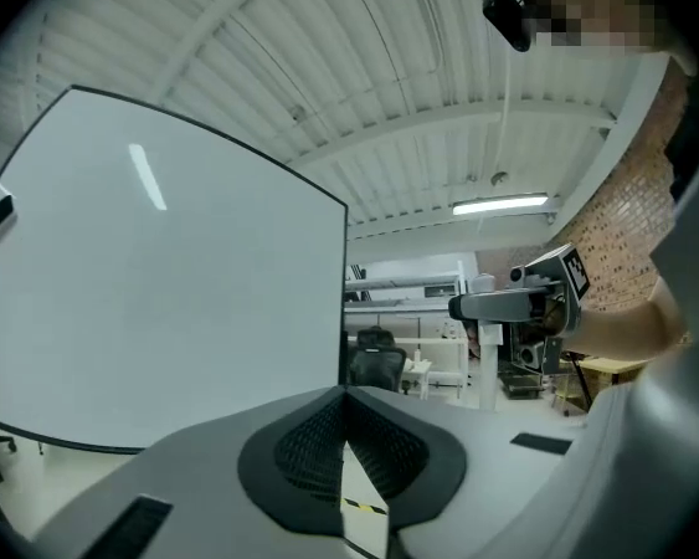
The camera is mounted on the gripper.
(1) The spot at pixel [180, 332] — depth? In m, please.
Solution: 0.32
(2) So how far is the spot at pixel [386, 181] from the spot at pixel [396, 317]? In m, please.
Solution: 2.81
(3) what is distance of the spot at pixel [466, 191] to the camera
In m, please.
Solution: 2.22
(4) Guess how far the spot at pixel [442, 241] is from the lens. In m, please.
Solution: 2.99
